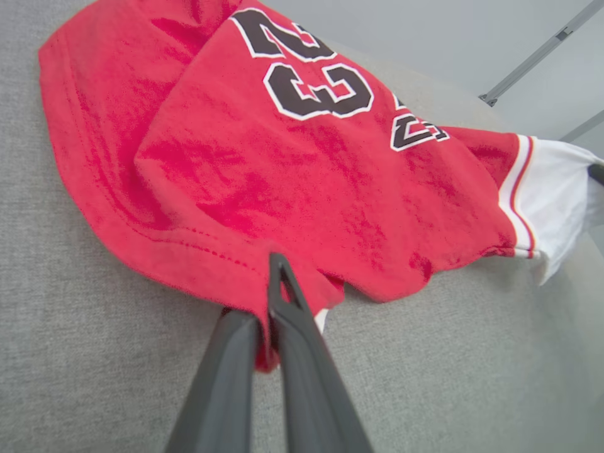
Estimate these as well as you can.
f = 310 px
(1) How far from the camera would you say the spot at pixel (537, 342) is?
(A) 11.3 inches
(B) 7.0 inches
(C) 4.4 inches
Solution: (A)
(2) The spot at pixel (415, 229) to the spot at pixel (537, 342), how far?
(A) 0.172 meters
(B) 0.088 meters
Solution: (A)
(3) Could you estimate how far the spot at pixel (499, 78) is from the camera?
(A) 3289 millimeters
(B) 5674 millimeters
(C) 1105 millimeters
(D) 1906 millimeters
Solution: (C)
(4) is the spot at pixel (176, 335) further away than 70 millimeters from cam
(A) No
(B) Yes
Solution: (B)
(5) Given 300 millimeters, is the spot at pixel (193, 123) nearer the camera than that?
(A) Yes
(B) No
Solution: (A)
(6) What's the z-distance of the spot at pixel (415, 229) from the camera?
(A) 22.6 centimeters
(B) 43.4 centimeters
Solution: (A)
